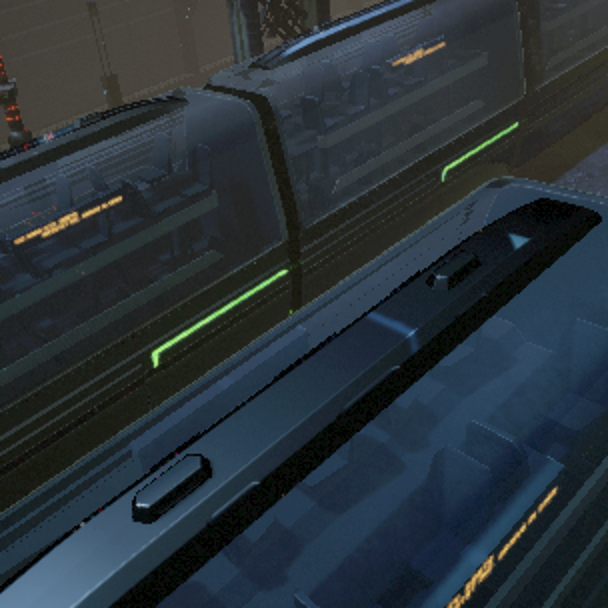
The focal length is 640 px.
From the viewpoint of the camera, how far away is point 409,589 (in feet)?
17.4

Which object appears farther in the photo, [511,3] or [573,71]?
[573,71]

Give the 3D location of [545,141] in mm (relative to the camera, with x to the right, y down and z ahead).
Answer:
(6393, -4613, 18941)

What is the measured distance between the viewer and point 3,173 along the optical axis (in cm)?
845

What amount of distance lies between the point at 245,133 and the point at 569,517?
7.91 m

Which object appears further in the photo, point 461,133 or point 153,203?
point 461,133

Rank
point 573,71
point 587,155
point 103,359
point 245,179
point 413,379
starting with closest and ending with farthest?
point 413,379, point 103,359, point 245,179, point 573,71, point 587,155

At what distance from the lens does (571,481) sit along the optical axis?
284 inches

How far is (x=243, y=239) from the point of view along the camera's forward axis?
12.8m

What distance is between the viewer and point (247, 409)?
4170mm

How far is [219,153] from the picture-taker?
1195cm

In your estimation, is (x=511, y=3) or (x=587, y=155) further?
(x=587, y=155)

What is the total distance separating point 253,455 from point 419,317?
5.48 ft

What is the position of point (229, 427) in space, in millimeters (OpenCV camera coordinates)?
(-497, 747, 4054)

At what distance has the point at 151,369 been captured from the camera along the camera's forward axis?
10737 millimetres

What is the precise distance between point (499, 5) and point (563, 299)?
10896 millimetres

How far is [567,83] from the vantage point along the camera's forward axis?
60.2 feet

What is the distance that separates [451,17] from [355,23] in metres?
4.84

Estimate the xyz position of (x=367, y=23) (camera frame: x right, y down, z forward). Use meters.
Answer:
(1.21, -5.81, 13.13)

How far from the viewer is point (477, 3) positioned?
16.1 metres

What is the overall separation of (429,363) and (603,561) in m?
4.15

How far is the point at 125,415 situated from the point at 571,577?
6.94m

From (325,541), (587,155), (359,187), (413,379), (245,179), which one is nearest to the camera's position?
(413,379)
